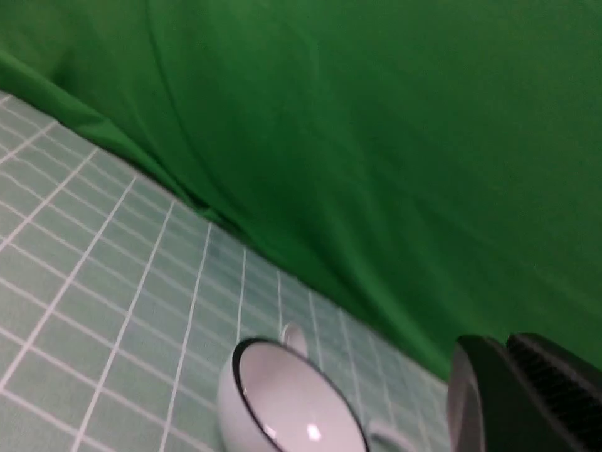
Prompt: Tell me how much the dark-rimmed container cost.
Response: Can't tell from the photo.

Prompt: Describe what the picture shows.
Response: A white, cup-like container with a dark rim sits on a grey-green surface with a grid of pale lines, in front of a green cloth, with dark gripper parts at the lower right.

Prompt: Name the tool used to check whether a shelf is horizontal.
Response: A spirit level.

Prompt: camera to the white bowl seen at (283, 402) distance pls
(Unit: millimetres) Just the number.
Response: 405

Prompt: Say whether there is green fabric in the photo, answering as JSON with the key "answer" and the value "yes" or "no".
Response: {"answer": "yes"}

